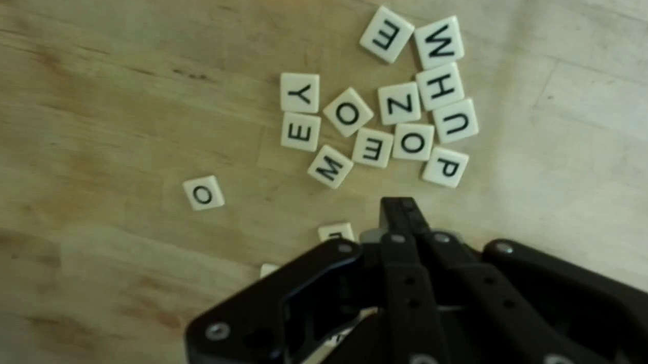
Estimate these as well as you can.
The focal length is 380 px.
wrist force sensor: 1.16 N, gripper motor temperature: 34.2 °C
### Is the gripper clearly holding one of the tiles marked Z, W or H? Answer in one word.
No

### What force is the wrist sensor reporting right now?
1.16 N

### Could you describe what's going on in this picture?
A wooden surface is seen from above with small white tiles scattered on it, each marked with a dark letter. Most of them are clustered near the top middle, while one with an O sits apart on the left. A black gripper reaches in from the bottom right and hides part of a few more tiles.

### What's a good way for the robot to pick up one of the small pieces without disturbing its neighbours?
Grip a lone one gently by its sides.

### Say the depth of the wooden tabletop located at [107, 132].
roughly 21.1 centimeters

